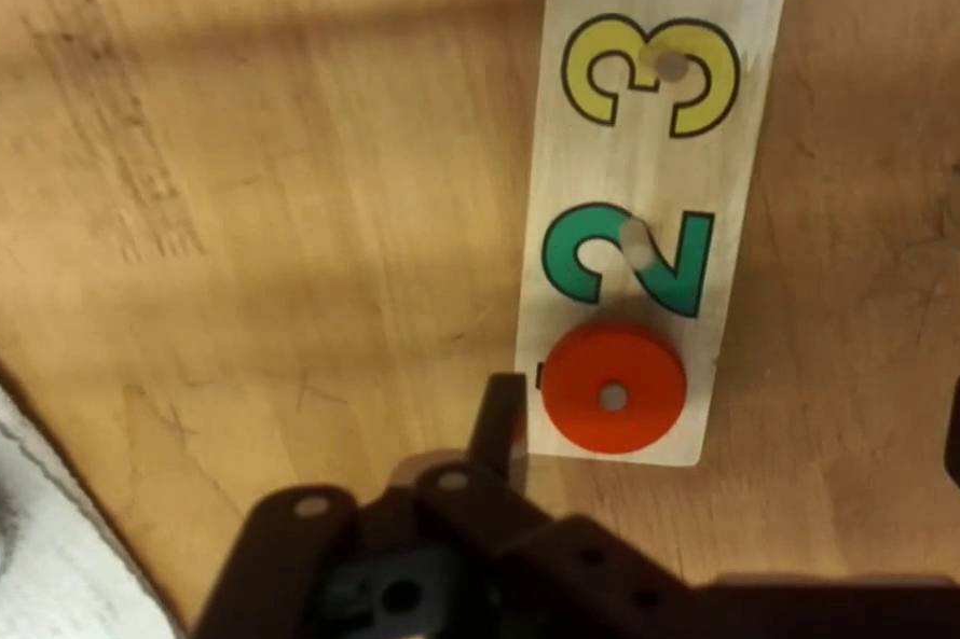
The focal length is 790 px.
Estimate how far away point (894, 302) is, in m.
0.215
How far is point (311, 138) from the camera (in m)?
0.199
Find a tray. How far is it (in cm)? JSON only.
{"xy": [640, 170], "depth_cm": 20.1}
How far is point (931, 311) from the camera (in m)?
0.216
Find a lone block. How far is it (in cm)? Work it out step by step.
Location: (615, 361)
Edge pixels: (613, 318), (613, 454)
Size in the image = 454 - 318 = 136 px
Actual size ≈ 3.6 cm
Depth = focal length * actual size / size in the image = 790 * 3.6 / 136 = 20.9 cm
